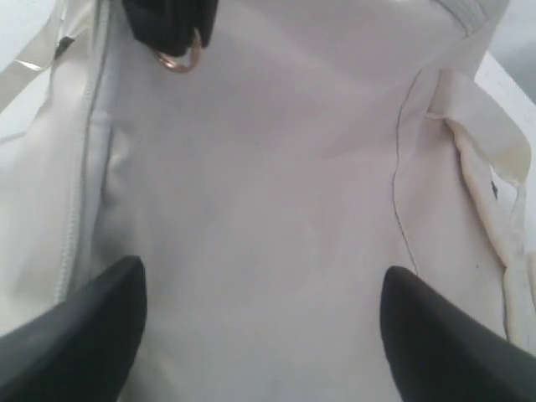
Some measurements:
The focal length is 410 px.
In this picture, how far from the camera is the bag at column 270, row 282?
Its depth is about 25.7 centimetres.
